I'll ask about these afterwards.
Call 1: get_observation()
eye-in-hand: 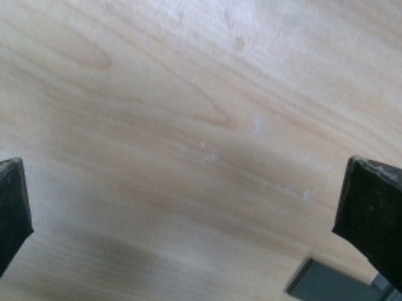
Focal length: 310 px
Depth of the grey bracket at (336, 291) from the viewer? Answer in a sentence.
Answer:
The range from the camera to the grey bracket at (336, 291) is 15.1 cm.
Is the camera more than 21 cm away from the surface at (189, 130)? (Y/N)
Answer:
N
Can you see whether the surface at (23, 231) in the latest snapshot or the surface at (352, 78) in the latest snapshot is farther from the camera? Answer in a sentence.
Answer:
Between the surface at (23, 231) in the latest snapshot and the surface at (352, 78) in the latest snapshot, the one lying at greater depth is the surface at (352, 78) in the latest snapshot.
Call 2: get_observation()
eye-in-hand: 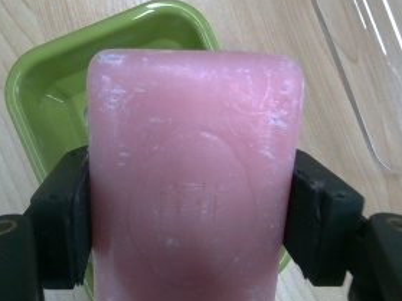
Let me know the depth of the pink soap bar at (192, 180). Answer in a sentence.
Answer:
The pink soap bar at (192, 180) has a depth from the camera of 7.4 cm.
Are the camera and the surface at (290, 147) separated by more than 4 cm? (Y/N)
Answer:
Y
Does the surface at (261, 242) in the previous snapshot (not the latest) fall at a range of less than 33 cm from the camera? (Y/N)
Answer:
Y
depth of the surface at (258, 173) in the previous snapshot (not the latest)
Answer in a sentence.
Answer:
The surface at (258, 173) in the previous snapshot (not the latest) appears at a camera distance of 12.8 cm.
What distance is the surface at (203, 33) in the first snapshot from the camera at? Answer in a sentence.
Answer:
The surface at (203, 33) in the first snapshot lies at roughly 10.9 cm from the camera.
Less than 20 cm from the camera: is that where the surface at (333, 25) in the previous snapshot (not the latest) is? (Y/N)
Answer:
Y
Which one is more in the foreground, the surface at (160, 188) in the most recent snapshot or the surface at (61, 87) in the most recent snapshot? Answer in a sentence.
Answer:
Of the surface at (160, 188) in the most recent snapshot and the surface at (61, 87) in the most recent snapshot, the camera is closer to the surface at (160, 188) in the most recent snapshot.
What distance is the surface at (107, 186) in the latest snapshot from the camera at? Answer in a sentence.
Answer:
The surface at (107, 186) in the latest snapshot is at a depth of 7.4 cm.
